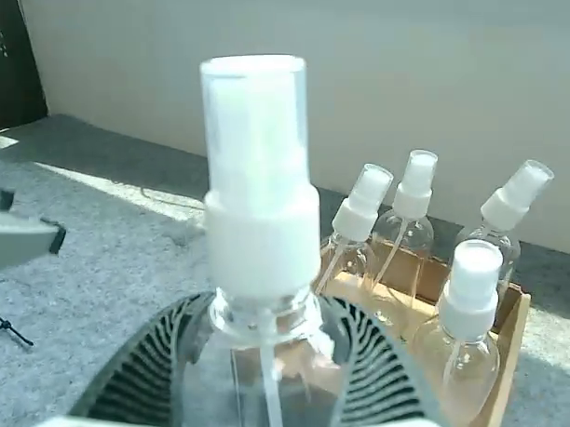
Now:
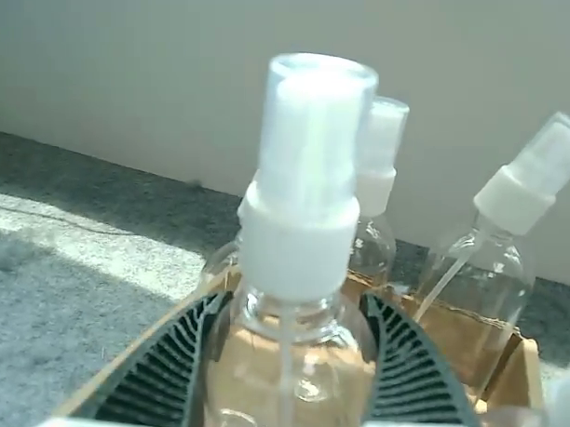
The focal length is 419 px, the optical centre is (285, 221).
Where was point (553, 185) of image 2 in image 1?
[524, 203]
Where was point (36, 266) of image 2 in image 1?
[198, 242]
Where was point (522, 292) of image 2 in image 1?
[510, 262]
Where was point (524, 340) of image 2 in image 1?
[523, 295]
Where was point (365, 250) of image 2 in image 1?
[413, 237]
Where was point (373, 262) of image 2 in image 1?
[419, 244]
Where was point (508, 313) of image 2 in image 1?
[504, 274]
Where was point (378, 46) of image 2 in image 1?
[433, 77]
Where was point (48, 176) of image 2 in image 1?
[187, 176]
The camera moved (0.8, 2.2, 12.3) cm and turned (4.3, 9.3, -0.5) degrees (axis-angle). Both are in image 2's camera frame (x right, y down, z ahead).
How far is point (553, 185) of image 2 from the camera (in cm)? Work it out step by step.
Same point in image 1: (524, 203)
Lens distortion: small
With the camera's turn undone = (524, 203) rotated by (-4.3, -9.3, 0.5) degrees = (441, 236)
Shift in x = 441 - 553 = -112 px
Pixels from centre = 441 - 285 = 156 px
Depth = (focal length × move right - pixels from centre × move ahead) / shift = (419 × 0.8 - 156 × 12.3) / (-112) = (335.2 - 1918.8) / (-112) = -1583.6 / (-112) = 14.1 cm
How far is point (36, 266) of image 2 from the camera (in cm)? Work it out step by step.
Same point in image 1: (198, 242)
Lens distortion: small
With the camera's turn undone = (198, 242) rotated by (-4.3, -9.3, 0.5) degrees = (123, 274)
Shift in x = 123 - 36 = 87 px
Pixels from centre = 123 - 285 = -162 px
Depth = (focal length × move right - pixels from centre × move ahead) / shift = (419 × 0.8 - (-162) × 12.3) / 87 = (335.2 - (-1992.6)) / 87 = 2327.8 / 87 = 26.8 cm
